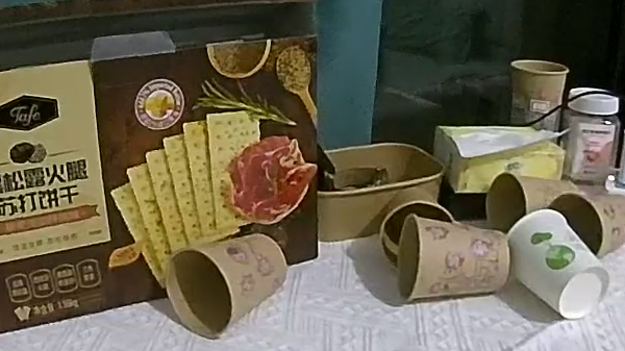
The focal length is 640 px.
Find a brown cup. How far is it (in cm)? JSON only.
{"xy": [213, 282], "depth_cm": 51.8}
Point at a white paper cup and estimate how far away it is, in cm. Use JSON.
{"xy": [554, 264], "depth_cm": 51.5}
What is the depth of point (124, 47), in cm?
45.4
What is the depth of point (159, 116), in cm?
48.7
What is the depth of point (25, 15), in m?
0.40
